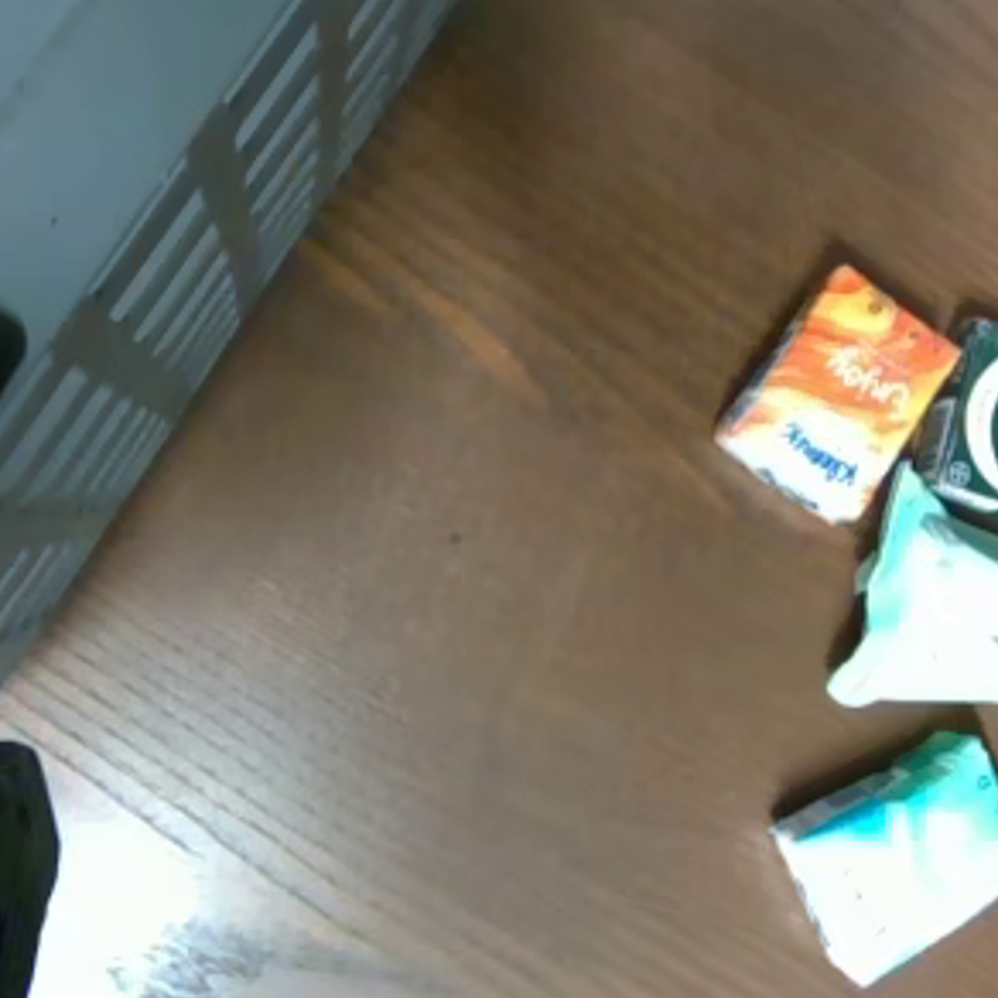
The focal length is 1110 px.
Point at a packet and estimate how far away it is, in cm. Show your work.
Pixel: (907, 856)
Endpoints: (867, 780), (950, 930)
Size in the image = sqrt((950 - 867)**2 + (930 - 780)**2) = 171 px
Actual size ~ 5.3 cm
Distance = focal length * actual size / size in the image = 1110 * 5.3 / 171 = 34.4 cm
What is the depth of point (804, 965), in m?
0.375
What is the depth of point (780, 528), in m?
0.392
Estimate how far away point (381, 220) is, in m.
0.382
